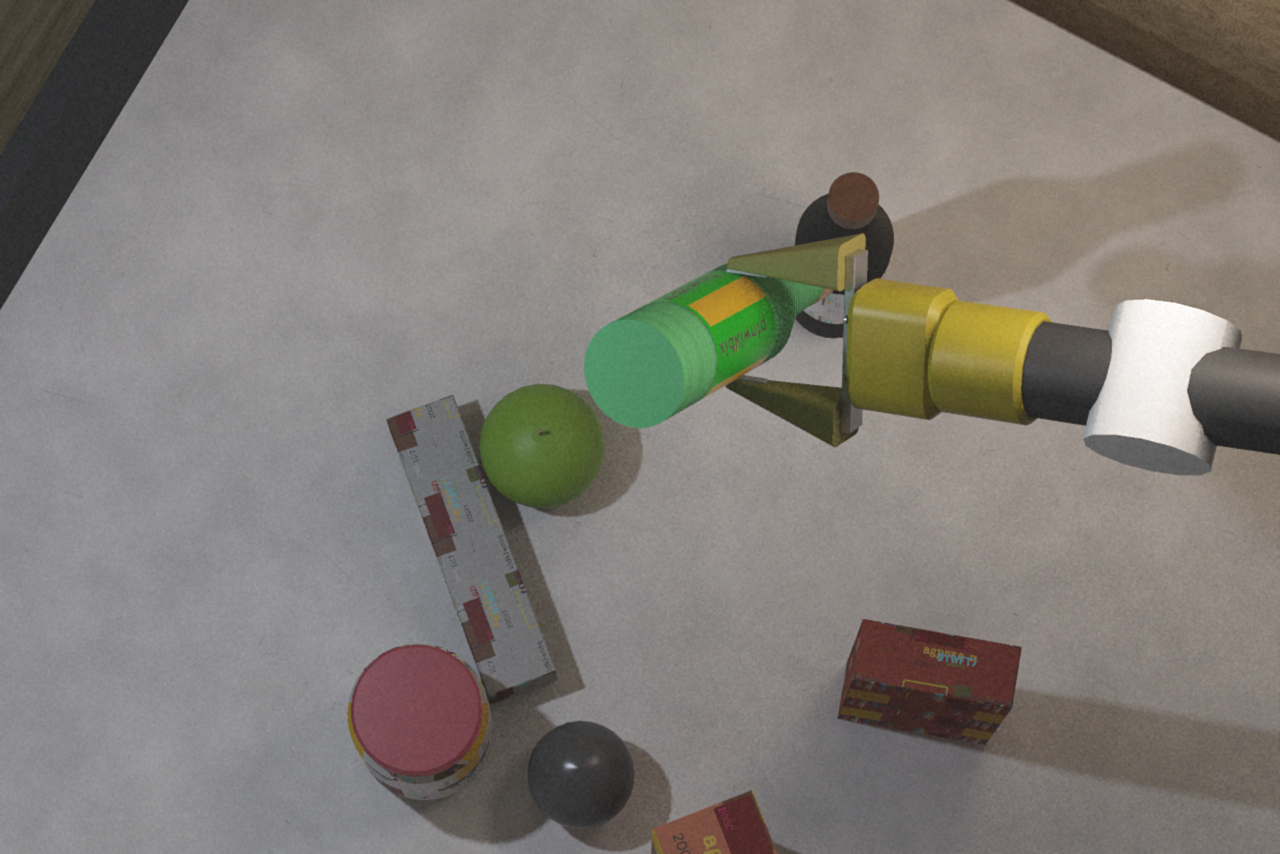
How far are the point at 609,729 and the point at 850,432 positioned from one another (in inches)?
13.34

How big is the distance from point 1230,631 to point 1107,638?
78 millimetres

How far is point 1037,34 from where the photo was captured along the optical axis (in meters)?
2.456

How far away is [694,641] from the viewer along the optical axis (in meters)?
2.371

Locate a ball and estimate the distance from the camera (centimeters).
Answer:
(581,774), 228.6 centimeters

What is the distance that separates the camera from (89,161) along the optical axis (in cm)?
243.4

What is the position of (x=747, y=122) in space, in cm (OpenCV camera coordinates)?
(7.0, -19.9, 244.3)

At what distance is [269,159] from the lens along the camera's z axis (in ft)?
7.996

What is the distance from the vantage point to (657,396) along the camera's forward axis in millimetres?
1994

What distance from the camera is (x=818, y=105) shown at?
2445 millimetres

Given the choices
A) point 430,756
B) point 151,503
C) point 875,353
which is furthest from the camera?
point 151,503

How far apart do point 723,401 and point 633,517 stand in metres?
0.095

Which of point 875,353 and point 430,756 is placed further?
point 430,756

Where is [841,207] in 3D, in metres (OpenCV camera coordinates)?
(0.118, -0.129, 2.192)

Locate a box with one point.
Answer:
(472, 549)

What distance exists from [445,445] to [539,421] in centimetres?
6.9

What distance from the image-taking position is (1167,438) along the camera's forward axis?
194.4cm

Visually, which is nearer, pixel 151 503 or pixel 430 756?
pixel 430 756

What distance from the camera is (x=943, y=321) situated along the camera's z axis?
201.3 cm
